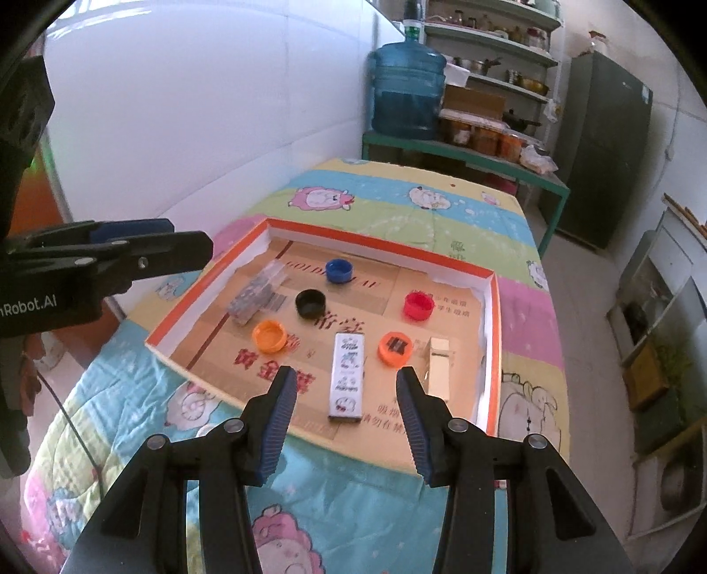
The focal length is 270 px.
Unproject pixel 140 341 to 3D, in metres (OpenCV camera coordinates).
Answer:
(-0.232, 0.044, 0.236)

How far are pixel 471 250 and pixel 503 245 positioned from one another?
0.074 metres

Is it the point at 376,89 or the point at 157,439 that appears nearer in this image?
the point at 157,439

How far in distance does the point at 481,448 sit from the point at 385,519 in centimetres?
13.5

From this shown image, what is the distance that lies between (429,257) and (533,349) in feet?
0.529

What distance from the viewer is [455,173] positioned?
1430 millimetres

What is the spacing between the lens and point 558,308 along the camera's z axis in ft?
3.347

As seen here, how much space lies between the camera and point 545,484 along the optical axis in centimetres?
4.5

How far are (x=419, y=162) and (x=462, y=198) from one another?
47.82 inches

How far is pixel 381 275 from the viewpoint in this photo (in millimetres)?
316

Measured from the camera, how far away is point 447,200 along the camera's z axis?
488 millimetres

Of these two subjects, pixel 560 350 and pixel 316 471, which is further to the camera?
pixel 560 350

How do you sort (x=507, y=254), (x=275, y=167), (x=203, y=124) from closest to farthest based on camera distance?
(x=203, y=124) → (x=507, y=254) → (x=275, y=167)

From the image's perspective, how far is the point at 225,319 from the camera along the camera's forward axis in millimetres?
263

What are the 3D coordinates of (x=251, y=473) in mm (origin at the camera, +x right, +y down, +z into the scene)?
(-27, 47, 61)

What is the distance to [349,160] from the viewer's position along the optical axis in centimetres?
64.4

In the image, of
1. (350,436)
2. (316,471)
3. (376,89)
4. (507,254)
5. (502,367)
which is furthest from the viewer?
(376,89)

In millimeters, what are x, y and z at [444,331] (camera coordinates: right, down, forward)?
(95, 29, 258)

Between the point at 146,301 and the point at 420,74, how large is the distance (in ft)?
3.387

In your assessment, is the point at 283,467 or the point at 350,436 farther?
the point at 350,436

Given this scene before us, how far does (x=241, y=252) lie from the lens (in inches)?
12.37

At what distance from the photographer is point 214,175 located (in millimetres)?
347

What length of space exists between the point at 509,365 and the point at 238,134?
49.3 centimetres
